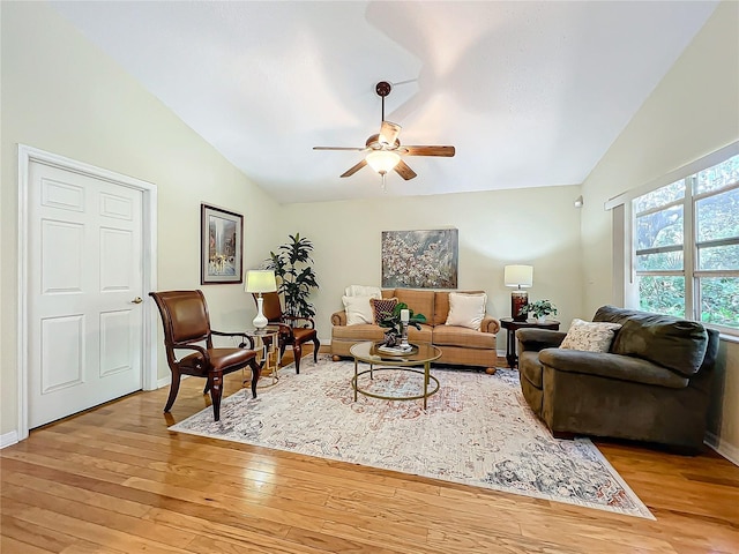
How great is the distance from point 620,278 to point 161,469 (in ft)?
14.5

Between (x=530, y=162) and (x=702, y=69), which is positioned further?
(x=530, y=162)

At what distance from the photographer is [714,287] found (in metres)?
2.38

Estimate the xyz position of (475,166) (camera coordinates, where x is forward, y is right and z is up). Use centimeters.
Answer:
(418, 135, 141)

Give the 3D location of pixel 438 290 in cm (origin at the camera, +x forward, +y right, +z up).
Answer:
(499, 105, -20)

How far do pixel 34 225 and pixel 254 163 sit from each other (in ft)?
8.12

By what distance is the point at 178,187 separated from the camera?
3.61 metres

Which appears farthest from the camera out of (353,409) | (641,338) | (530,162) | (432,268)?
(432,268)

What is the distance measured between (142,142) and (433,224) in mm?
3718

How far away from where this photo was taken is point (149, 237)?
3297mm

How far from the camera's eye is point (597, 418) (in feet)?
7.30

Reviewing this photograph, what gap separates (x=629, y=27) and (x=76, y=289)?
15.4 ft

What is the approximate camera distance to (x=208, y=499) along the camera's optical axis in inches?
67.0

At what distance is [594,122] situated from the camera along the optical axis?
328cm

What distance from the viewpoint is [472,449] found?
2186 millimetres

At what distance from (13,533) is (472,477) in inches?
88.6

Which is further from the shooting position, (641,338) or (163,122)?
(163,122)

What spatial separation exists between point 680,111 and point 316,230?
4452 millimetres

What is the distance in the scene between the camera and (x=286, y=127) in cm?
360

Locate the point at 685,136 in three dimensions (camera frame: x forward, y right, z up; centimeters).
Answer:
(250, 241, 107)

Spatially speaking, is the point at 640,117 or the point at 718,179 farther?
the point at 640,117

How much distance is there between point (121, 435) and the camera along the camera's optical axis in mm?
2377

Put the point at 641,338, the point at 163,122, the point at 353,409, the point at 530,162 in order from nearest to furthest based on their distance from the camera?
the point at 641,338 → the point at 353,409 → the point at 163,122 → the point at 530,162
